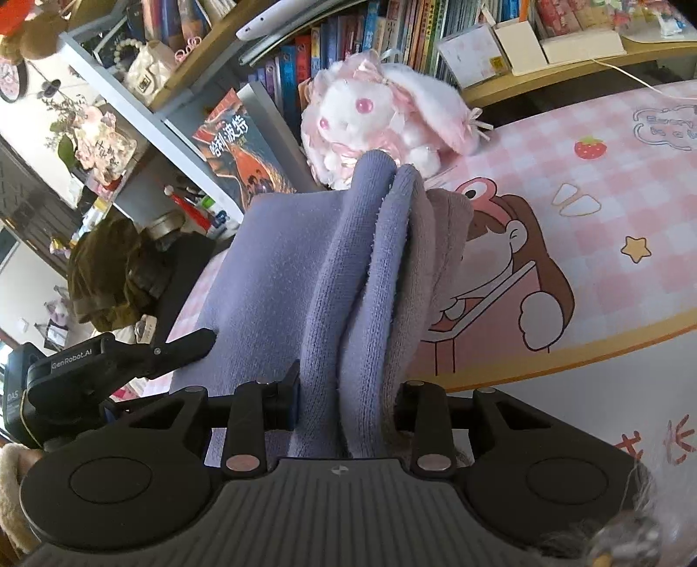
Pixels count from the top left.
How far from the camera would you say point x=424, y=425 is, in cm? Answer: Roughly 7.2 cm from the viewpoint.
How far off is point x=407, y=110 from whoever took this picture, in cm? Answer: Somewhere near 31.4 cm.
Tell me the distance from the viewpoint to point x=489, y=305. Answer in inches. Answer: 8.8 in.
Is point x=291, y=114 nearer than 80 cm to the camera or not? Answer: Yes.
